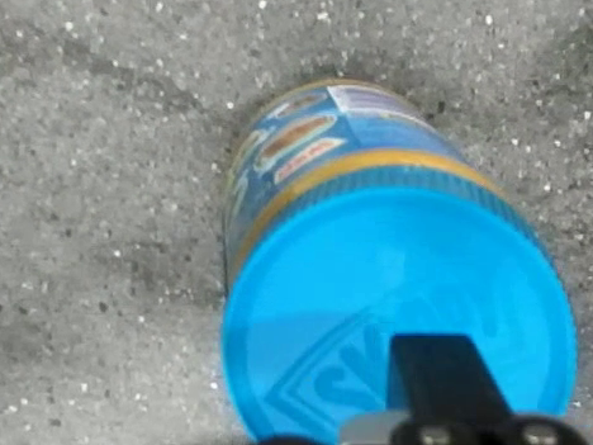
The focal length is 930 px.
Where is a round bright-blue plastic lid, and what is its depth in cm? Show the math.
Location: (387, 294)
Edge pixels: (222, 332), (561, 286)
Size in the image = sqrt((561 - 222)**2 + (332 - 286)**2) = 342 px
Actual size ~ 6.8 cm
Distance from the camera = focal length * actual size / size in the image = 930 * 6.8 / 342 = 18.5 cm
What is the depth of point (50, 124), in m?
0.296
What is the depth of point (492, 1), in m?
0.290
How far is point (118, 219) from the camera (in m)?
0.310
